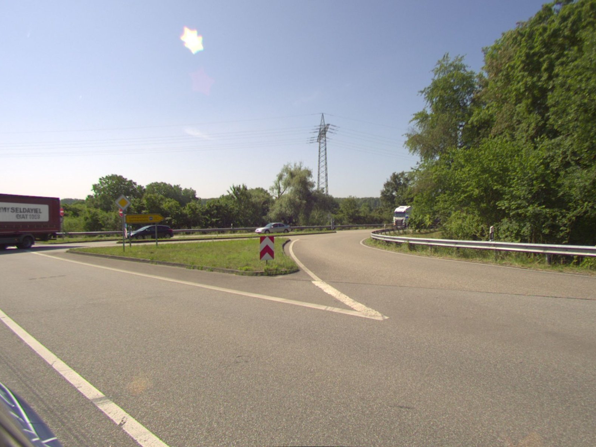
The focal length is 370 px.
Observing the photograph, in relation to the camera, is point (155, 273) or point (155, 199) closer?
point (155, 273)

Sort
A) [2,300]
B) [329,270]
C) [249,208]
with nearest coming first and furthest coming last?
[2,300] < [329,270] < [249,208]

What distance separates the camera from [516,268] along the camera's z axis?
11867 millimetres

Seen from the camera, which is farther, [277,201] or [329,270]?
[277,201]

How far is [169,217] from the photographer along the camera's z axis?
55.3 meters

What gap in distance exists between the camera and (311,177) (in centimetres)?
6980

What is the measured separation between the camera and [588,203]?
52.4 feet

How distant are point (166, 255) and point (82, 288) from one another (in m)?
7.23

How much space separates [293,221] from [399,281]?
5572 centimetres

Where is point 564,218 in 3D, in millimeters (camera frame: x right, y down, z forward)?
(12406, -221, 16772)

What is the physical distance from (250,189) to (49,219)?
40213mm

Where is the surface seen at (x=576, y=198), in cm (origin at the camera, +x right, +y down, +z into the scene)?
(1320, -114, 1705)

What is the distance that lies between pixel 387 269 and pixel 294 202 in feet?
164

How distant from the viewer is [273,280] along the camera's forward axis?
33.5 feet

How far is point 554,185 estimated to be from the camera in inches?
684

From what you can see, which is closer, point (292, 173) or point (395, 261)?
point (395, 261)

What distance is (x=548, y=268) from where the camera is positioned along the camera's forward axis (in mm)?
11518

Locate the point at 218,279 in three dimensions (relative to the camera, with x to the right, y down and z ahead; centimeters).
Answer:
(-226, 155, 1069)

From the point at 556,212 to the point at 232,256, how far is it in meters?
14.9

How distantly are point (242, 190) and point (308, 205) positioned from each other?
11.6 m

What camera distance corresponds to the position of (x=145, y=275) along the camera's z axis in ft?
39.5

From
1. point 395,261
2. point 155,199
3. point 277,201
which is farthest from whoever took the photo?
point 277,201

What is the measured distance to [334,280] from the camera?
1005 centimetres
